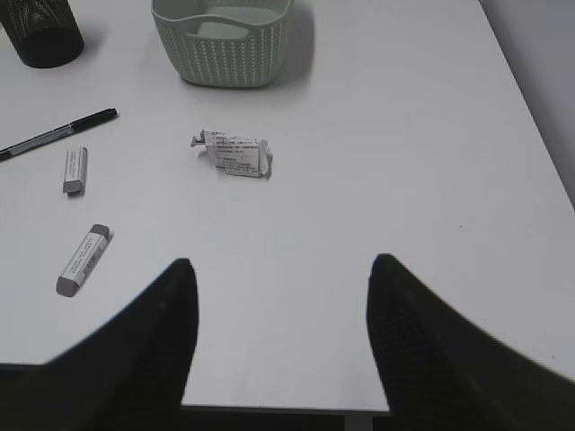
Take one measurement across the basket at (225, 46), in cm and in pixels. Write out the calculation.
Real span ≈ 13.6 cm
Edge pixels: (163, 44), (287, 44)
Apparent span = 287 - 163 = 124 px
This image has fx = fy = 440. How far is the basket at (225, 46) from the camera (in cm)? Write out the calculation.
Depth = focal length · real span / apparent span = 440 · 13.6 / 124 = 48.3 cm
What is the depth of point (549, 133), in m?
0.499
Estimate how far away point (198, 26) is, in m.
0.521
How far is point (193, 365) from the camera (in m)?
0.332
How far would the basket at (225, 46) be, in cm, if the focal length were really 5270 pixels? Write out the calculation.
Depth = focal length · real span / apparent span = 5270 · 13.6 / 124 = 578.0 cm
